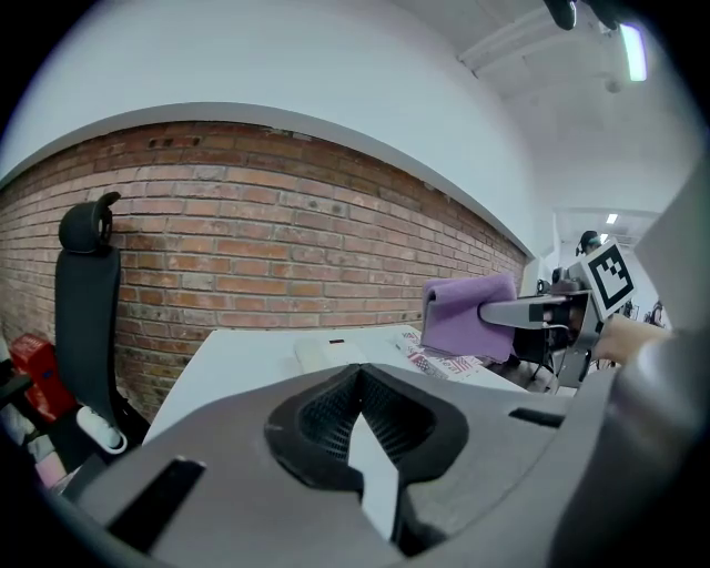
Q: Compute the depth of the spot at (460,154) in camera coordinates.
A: Roughly 62.2 cm
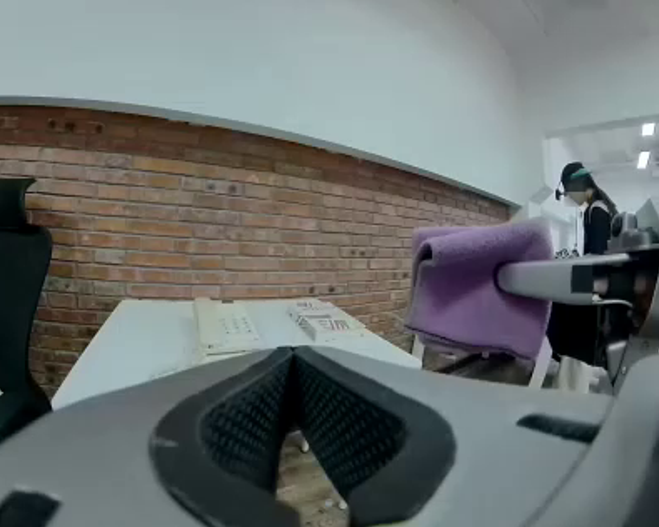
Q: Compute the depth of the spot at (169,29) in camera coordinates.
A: Roughly 53.3 cm
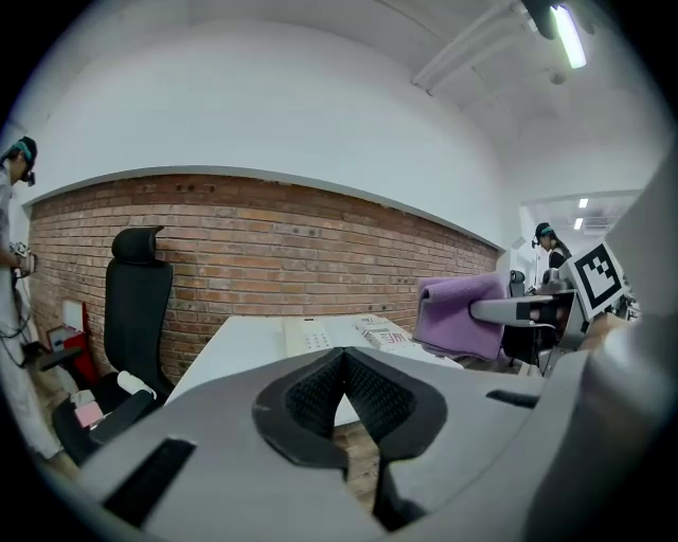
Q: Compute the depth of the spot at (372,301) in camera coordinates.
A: Roughly 98.0 cm
